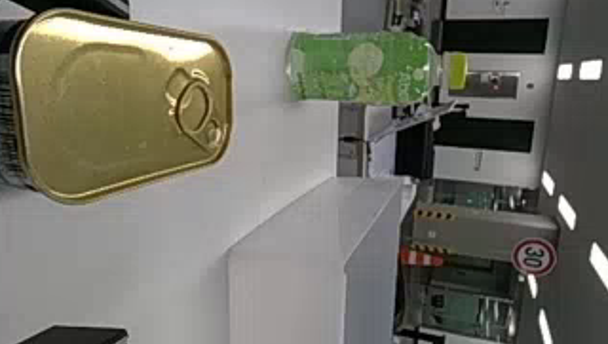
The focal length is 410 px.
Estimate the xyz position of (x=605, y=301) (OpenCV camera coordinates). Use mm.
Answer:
(3421, 1472, 4412)

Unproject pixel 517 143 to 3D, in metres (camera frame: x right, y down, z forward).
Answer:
(4.360, -0.580, 8.098)

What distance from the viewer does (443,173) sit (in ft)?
29.109

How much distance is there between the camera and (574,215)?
584.1 cm

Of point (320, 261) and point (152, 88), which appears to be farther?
point (320, 261)

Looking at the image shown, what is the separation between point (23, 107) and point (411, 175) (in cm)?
144.3

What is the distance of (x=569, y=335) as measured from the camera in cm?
537.1

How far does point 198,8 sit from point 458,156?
9.099 m

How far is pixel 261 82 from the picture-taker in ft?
1.087

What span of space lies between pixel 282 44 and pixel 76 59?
25.0 centimetres

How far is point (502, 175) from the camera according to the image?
8.349m

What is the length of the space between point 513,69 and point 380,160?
26.131 ft

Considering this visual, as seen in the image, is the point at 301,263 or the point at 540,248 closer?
the point at 301,263

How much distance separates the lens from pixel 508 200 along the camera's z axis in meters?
8.377

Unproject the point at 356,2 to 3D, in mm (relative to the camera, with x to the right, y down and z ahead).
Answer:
(454, -1453, 3511)

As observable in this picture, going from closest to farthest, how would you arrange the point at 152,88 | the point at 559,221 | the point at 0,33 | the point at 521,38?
the point at 0,33, the point at 152,88, the point at 559,221, the point at 521,38

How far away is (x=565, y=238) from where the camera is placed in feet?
20.212

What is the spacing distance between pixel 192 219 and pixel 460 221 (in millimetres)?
7722

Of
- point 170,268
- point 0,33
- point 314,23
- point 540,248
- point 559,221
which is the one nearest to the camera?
point 0,33

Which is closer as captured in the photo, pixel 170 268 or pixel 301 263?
pixel 170 268

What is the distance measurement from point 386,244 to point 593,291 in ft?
18.483

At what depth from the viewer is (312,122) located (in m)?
0.444

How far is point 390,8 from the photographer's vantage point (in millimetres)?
4436
